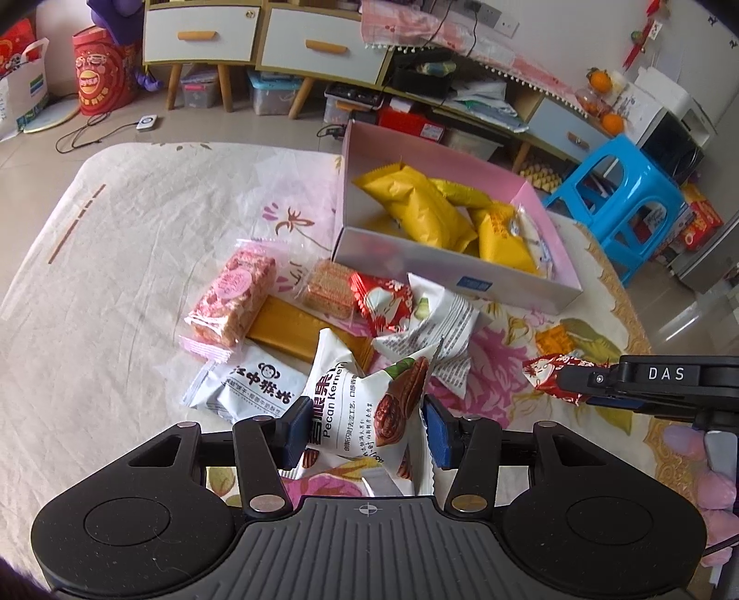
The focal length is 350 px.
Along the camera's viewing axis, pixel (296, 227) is 30 centimetres out.
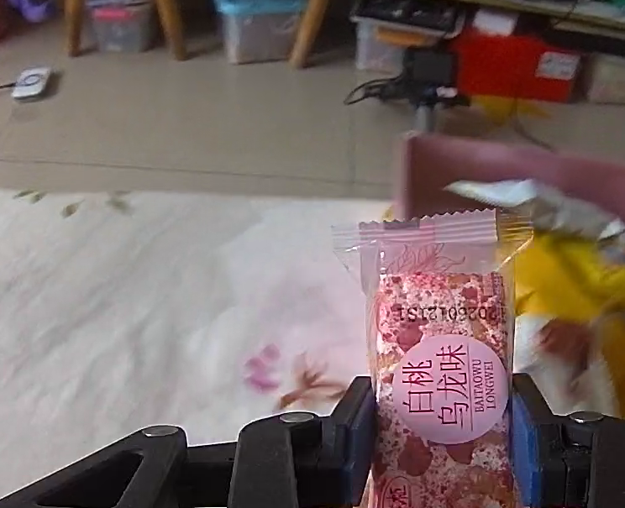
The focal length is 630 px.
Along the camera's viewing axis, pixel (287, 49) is 112 centimetres out.
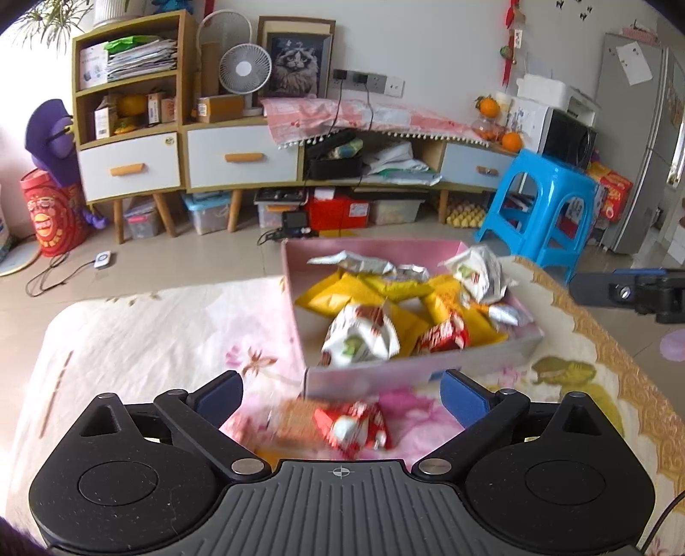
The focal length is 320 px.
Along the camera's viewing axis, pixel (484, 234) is 127 centimetres out.
